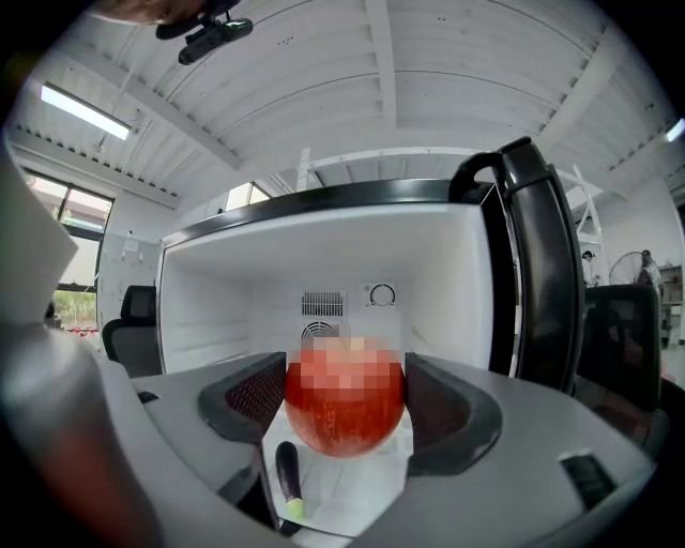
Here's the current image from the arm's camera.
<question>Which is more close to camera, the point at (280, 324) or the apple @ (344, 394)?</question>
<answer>apple @ (344, 394)</answer>
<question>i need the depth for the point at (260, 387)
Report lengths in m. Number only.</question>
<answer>0.060</answer>
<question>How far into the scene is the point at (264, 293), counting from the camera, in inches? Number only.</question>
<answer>13.8</answer>
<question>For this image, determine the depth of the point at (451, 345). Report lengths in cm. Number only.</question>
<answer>11.4</answer>
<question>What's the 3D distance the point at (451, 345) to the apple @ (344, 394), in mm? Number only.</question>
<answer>100</answer>
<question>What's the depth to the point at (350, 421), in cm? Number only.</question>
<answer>6.4</answer>
